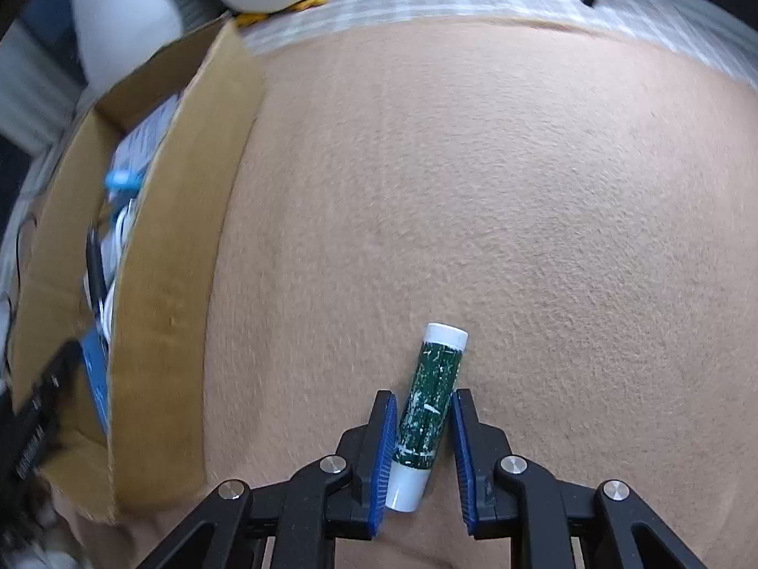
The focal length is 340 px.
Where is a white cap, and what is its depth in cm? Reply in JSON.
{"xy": [407, 482], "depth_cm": 11.1}
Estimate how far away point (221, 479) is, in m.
0.13
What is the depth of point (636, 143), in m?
0.15
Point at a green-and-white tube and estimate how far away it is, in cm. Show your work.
Pixel: (425, 413)
Endpoints: (403, 412), (444, 424)
Apparent span = √((444 - 403)² + (424 - 412)²) = 43 px
Real span ≈ 1.5 cm
Distance = focal length · real span / apparent span = 340 · 1.5 / 43 = 11.9 cm
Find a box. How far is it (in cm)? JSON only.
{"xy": [146, 305], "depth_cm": 9.4}
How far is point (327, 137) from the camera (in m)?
0.16
